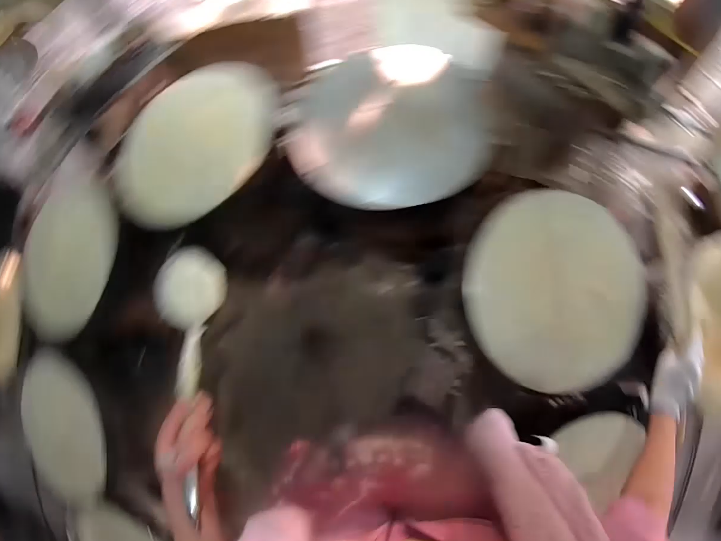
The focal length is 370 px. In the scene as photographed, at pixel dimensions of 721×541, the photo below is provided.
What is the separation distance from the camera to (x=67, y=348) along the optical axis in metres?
0.691

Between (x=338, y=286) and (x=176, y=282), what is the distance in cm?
94.4

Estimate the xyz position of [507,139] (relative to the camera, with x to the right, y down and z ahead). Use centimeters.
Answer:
(32.1, -28.4, 72.3)

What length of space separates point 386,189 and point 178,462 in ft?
1.749

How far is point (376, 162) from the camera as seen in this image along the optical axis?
2.097ft

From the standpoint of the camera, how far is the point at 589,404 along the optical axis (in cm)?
65.8

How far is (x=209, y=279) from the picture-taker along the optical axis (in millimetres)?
438

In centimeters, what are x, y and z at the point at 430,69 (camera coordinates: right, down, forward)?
(14.6, -42.3, 68.4)

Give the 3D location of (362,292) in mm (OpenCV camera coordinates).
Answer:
(8, 83, 1373)

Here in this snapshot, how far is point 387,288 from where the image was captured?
4.488ft

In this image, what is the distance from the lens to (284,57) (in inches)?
49.66

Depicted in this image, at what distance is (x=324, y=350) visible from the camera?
4.642 ft

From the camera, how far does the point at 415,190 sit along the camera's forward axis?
0.640 meters

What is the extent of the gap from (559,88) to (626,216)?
3.483 ft

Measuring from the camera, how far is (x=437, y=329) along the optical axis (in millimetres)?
1354

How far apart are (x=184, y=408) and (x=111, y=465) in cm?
61.7

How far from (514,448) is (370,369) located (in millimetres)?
1113
